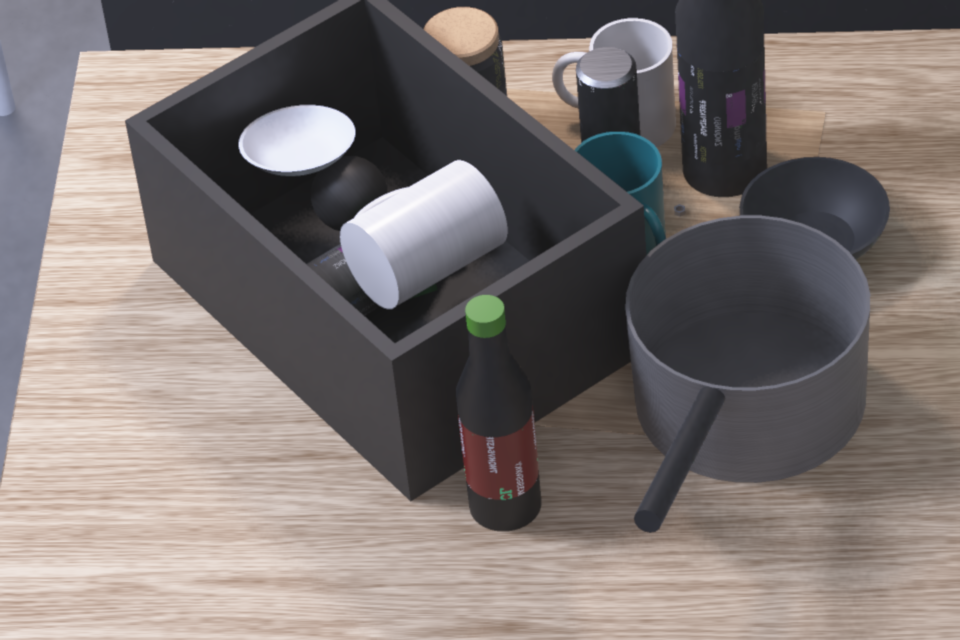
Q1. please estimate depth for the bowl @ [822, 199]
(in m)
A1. 3.10

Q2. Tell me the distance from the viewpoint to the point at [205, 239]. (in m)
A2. 2.99

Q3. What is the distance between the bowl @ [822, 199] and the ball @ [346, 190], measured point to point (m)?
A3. 0.42

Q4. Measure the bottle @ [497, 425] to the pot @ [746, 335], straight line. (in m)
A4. 0.31

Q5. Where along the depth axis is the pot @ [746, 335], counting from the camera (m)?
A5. 3.00

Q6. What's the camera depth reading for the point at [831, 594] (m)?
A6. 2.81

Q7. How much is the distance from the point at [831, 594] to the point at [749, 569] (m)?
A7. 0.07

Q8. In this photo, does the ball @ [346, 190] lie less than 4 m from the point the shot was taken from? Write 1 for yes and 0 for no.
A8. 1

